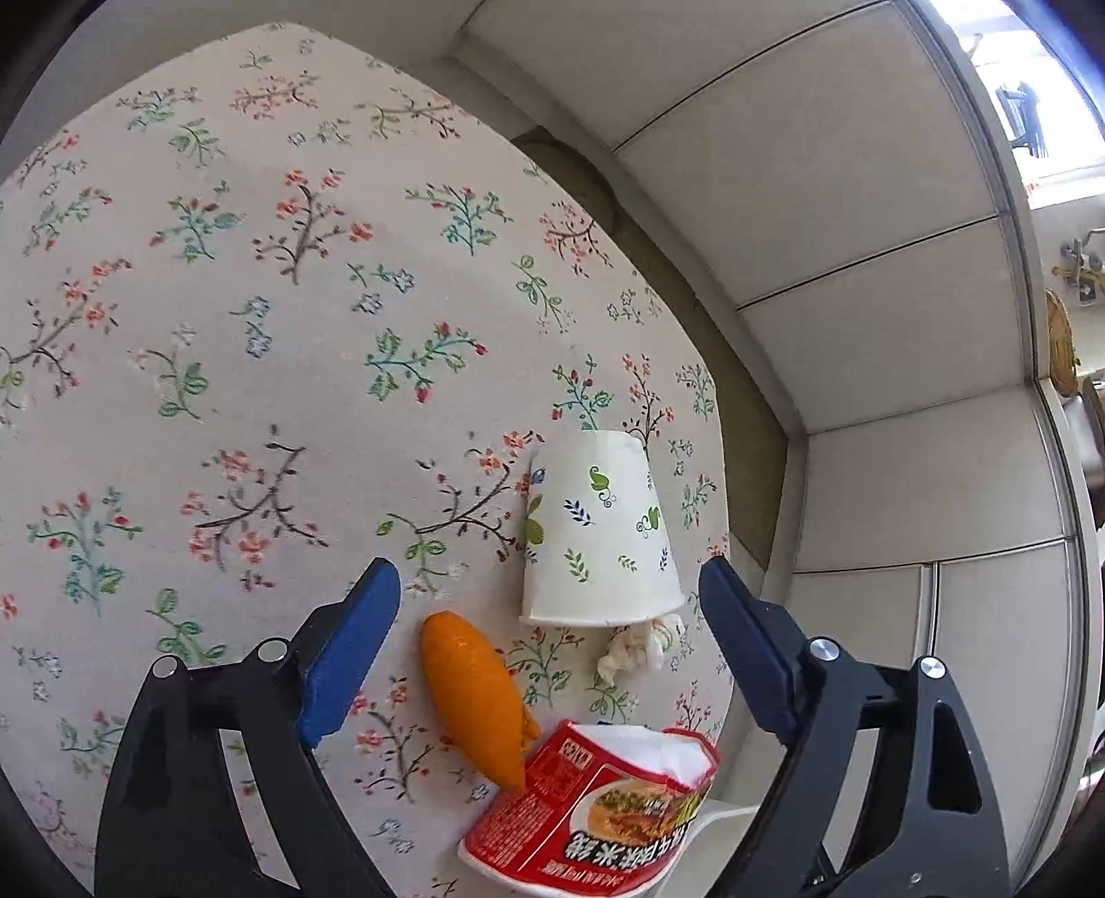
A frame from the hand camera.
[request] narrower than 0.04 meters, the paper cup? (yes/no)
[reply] No
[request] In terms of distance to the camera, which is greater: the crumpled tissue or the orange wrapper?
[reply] The crumpled tissue
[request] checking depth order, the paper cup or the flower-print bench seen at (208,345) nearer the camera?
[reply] The flower-print bench
